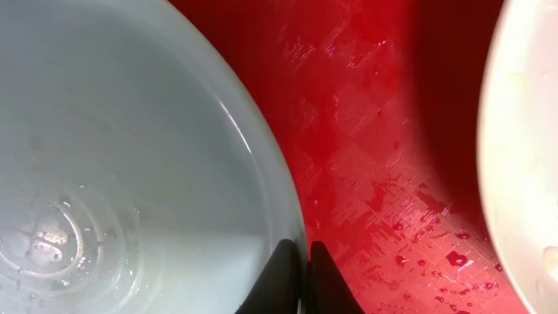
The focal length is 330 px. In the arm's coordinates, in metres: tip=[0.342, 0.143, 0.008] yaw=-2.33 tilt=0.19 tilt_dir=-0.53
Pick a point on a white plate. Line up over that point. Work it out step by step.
White plate: at (139, 206)
Going straight down, the gripper lands at: (302, 232)
Offset right in the picture ≈ -0.056 m
Offset up in the picture ≈ 0.006 m
Picture right, in the arm's axes = (cos(yaw), sin(yaw)) = (cos(-2.33), sin(-2.33)) = (-0.688, -0.725)
Picture up, in the arm's axes = (-sin(yaw), cos(yaw)) = (0.725, -0.688)
Move = offset right × picture right + offset up × picture up = -0.056 × (-0.688, -0.725) + 0.006 × (0.725, -0.688) = (0.043, 0.036) m
New position = tip + move = (0.342, 0.143) + (0.043, 0.036) = (0.385, 0.179) m
Length of the move = √(0.043² + 0.036²) = 0.056 m
Lined up before moving (within 0.02 m)? 0.056 ≥ 0.02, so no
